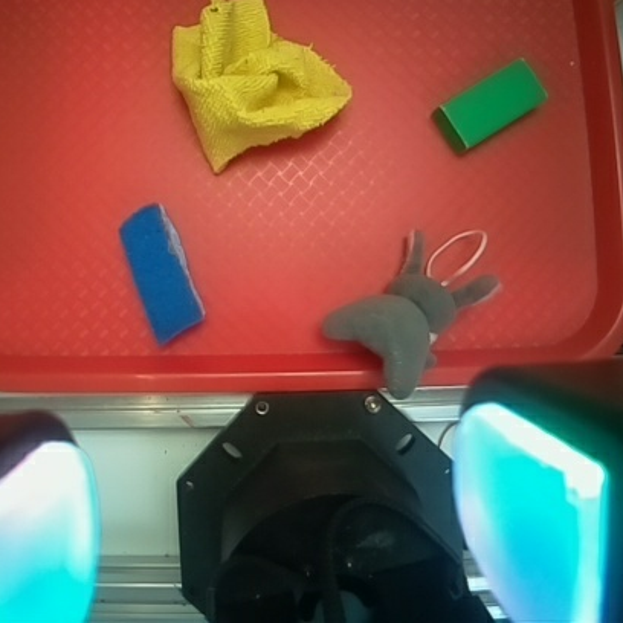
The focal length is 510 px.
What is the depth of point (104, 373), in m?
0.280
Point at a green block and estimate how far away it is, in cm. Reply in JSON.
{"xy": [489, 106], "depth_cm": 28.6}
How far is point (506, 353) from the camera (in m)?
0.285
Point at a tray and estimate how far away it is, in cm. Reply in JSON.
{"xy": [46, 121], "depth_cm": 29.9}
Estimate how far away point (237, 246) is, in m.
0.291
